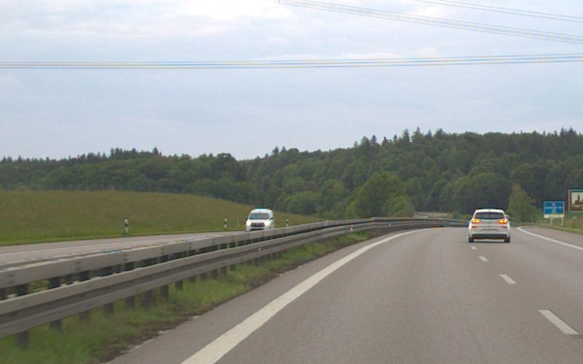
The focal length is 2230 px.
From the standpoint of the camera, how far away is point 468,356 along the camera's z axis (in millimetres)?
21878

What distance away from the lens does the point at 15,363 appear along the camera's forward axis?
18.5 metres

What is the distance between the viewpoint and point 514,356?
2189 cm

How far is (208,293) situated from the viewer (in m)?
33.7

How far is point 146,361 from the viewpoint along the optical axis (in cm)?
2095

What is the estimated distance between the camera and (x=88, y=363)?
2002 centimetres

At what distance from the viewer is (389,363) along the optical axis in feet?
68.6
